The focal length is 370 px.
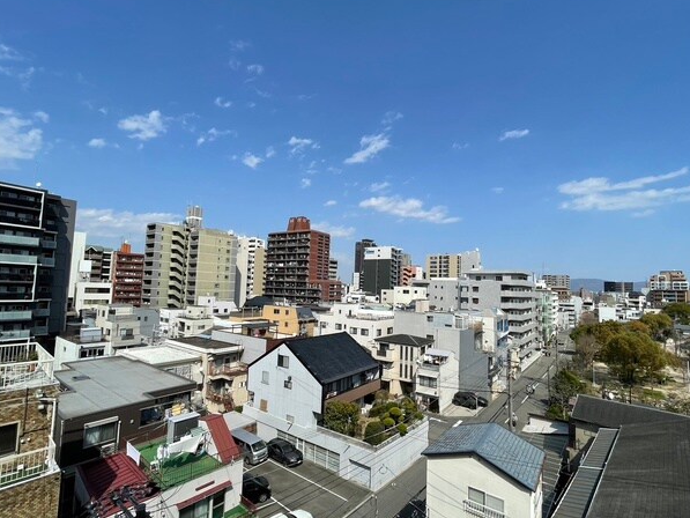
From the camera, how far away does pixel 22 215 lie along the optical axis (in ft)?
138

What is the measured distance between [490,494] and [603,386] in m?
32.9

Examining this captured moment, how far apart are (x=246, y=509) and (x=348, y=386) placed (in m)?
13.6

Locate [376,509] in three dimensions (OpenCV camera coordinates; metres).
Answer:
(1.50, 11.75, 17.12)

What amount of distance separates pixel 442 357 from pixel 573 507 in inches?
819

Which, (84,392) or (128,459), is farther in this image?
(84,392)

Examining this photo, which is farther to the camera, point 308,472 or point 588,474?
point 308,472

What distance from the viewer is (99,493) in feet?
36.9

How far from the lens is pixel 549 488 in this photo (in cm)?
1574

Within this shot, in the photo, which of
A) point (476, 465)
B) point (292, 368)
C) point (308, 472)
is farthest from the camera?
point (292, 368)

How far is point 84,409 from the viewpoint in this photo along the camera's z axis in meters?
14.7

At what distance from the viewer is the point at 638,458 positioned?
13.4m

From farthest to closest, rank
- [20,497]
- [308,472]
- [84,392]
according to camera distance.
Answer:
[308,472], [84,392], [20,497]

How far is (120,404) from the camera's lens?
15598mm

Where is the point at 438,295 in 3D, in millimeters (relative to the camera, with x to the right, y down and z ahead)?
(15299, 6099, 59686)

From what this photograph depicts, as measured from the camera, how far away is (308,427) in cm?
2301

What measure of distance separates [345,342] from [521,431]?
1431 cm

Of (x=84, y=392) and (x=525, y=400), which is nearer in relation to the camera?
(x=84, y=392)

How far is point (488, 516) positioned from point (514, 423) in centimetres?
1841

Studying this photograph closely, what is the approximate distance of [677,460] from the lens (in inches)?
488

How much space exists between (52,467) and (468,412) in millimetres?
29140

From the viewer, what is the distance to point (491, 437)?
13.1 meters

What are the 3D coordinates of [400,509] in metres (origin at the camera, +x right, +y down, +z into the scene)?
(2.63, 11.76, 17.08)
